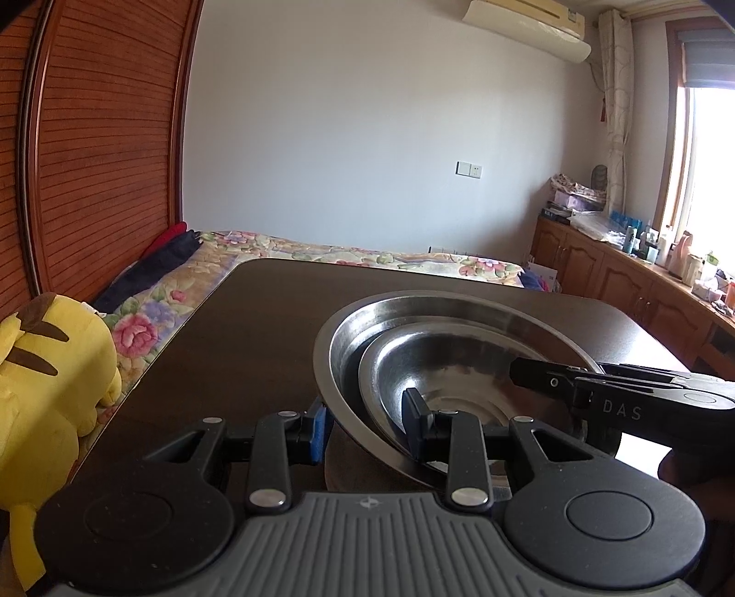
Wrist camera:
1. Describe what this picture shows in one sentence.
A black gripper is in front of shiny metal bowls, one nested inside another, at a dark table in a room with a floral-covered surface, a yellow plush toy and wooden cabinets.
2. If I'm looking through this camera, how far away is the point at (396, 359) (inches)? Answer in JSON.
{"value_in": 8.0}
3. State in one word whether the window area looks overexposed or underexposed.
Overexposed
4. how far apart the point at (380, 226) and the large steel bowl at pixel (342, 349)
Use inches. Answer in JSON.
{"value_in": 79.8}
5. How far back from the lens is the large steel bowl at pixel (342, 349) (inches)? Answer in JSON.
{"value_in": 7.1}
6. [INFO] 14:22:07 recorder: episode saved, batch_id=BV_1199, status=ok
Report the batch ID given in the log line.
The batch ID is BV_1199.
